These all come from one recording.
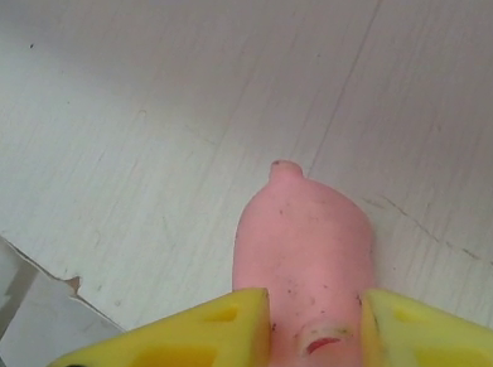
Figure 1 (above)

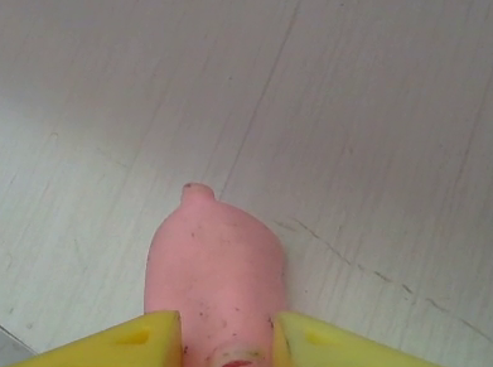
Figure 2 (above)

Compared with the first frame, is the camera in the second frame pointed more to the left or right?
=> right
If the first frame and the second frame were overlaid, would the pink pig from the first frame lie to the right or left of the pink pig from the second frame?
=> right
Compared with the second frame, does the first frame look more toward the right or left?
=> left
